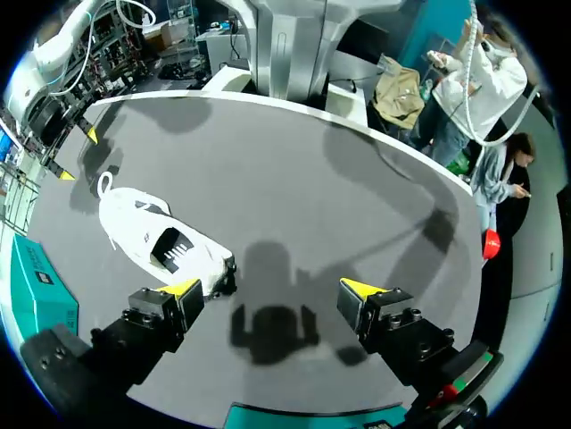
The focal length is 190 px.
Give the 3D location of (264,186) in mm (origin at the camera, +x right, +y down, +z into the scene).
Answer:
(-27, -49, 330)

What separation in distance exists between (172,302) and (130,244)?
0.21 m

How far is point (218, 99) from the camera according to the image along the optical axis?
0.41 m

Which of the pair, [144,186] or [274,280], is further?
[144,186]

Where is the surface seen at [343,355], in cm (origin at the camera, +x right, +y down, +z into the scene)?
(10.6, 23.4, 23.7)

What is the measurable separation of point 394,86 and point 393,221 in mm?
1587

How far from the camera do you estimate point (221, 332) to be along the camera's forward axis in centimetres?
24.0

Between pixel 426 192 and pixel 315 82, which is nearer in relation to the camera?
pixel 426 192

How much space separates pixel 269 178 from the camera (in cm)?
33.7

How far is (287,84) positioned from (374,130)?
1.290 ft

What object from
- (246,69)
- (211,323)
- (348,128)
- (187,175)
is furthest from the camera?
(246,69)

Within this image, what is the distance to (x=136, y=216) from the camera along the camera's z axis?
8.12 inches

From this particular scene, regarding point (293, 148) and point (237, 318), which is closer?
point (237, 318)

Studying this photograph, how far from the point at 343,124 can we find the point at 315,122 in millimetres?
74

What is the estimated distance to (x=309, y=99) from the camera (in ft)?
2.36

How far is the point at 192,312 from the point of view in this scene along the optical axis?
0.08m

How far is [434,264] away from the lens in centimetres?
30.4

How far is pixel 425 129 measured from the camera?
2.733 ft

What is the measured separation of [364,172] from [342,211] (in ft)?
0.37

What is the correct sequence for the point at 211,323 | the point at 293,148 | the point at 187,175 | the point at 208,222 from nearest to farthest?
the point at 211,323
the point at 208,222
the point at 187,175
the point at 293,148

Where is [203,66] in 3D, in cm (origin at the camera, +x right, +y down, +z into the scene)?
(-84.5, -164.5, 150.2)

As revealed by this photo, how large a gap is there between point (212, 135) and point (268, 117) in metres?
0.13

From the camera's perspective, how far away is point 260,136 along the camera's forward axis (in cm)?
37.1
